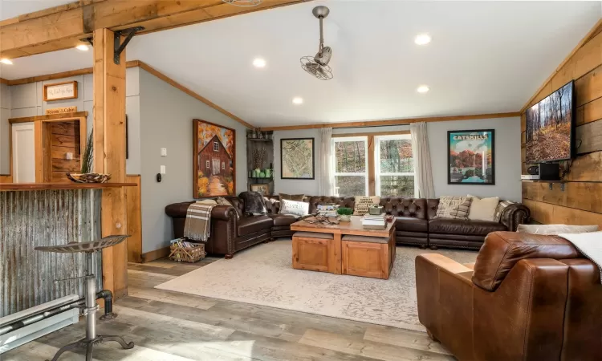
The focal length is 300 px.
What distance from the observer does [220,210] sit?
4.17 metres

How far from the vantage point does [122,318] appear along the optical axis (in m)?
2.40

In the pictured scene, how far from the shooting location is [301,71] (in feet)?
13.5

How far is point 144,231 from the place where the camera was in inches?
157

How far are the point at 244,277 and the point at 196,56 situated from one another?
109 inches

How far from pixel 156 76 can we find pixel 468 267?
433 cm

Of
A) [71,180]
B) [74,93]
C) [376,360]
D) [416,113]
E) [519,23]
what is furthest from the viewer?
[416,113]

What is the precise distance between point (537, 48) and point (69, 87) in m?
6.03

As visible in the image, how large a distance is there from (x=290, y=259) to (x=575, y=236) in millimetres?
3192

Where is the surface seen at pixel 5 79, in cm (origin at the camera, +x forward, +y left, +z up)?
(475, 468, 161)

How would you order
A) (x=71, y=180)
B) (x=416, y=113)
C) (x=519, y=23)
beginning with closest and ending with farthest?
(x=71, y=180)
(x=519, y=23)
(x=416, y=113)

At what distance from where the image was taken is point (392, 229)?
373 cm

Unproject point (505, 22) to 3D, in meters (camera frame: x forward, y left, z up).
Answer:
(2.78, -1.89, 1.46)

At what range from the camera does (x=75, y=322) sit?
2352 mm

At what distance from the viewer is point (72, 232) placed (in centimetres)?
245

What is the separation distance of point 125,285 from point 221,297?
925 mm

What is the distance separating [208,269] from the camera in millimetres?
3680

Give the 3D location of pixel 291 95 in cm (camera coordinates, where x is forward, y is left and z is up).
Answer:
(496, 15, 140)

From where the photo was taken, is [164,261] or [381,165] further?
[381,165]

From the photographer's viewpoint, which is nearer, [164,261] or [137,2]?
[137,2]

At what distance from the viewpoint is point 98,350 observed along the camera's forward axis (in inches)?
77.4

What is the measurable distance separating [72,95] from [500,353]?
18.4 ft

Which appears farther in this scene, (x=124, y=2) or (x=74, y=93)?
(x=74, y=93)
